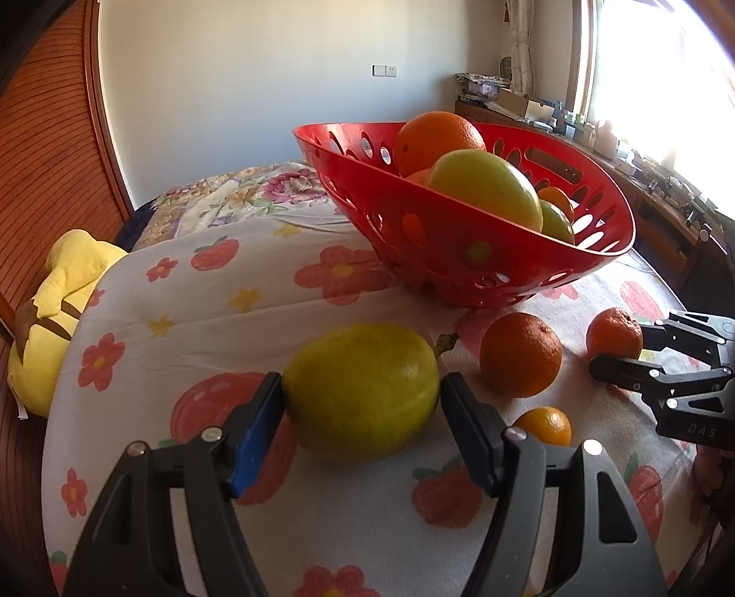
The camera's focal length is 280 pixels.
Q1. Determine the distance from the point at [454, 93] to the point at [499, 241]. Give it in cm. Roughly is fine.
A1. roughly 230 cm

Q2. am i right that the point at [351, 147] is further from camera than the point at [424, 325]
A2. yep

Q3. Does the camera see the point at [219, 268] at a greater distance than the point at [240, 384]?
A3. yep

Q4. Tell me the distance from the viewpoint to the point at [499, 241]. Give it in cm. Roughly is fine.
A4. roughly 9 cm

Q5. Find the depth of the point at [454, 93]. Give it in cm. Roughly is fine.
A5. roughly 162 cm

